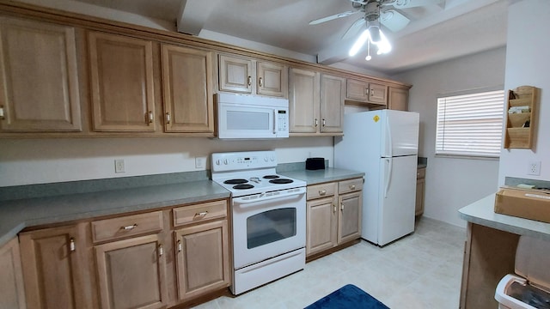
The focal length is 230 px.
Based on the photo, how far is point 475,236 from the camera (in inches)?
55.7

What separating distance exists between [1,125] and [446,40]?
3991 mm

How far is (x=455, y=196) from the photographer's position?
3369mm

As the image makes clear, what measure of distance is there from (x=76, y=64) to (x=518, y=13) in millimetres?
3312

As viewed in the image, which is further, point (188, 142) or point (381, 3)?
point (188, 142)

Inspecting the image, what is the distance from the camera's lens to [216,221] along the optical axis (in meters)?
1.84

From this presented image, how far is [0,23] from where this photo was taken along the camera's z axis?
135 cm

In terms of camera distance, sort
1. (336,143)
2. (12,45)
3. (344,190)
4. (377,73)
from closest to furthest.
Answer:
(12,45), (344,190), (336,143), (377,73)

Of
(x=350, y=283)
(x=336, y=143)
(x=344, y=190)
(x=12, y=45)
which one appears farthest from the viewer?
(x=336, y=143)

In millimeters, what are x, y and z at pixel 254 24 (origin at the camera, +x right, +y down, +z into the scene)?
(-194, -1253, 2188)

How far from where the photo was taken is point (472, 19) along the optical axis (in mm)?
2109

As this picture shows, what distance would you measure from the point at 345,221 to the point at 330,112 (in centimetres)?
135

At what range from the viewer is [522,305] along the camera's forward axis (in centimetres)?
104

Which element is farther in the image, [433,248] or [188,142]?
[433,248]

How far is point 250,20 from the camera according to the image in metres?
2.11

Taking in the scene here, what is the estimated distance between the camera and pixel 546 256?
1.10 m

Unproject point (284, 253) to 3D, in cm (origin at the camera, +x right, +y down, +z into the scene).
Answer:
(9, 95, 218)

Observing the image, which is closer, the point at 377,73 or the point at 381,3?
the point at 381,3

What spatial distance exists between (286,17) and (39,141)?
2211 mm

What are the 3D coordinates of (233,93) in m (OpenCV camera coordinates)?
(-0.40, -0.58, 2.16)

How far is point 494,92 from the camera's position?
2.97m

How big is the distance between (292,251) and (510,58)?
2.47 m

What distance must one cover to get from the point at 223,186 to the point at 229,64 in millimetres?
1127
